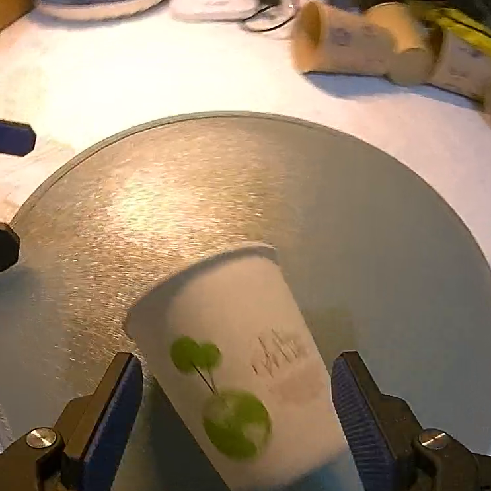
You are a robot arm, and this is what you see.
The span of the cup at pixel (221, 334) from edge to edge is 5.4 cm.
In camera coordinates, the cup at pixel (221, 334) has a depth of 12.9 cm.
